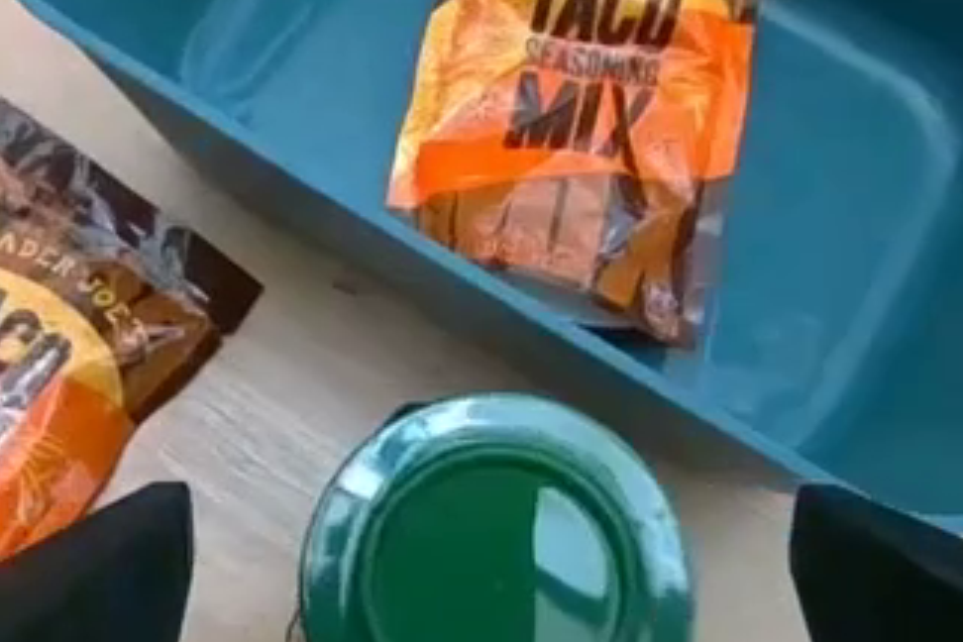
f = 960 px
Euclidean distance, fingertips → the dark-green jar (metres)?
0.009
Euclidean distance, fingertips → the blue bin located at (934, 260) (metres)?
0.160
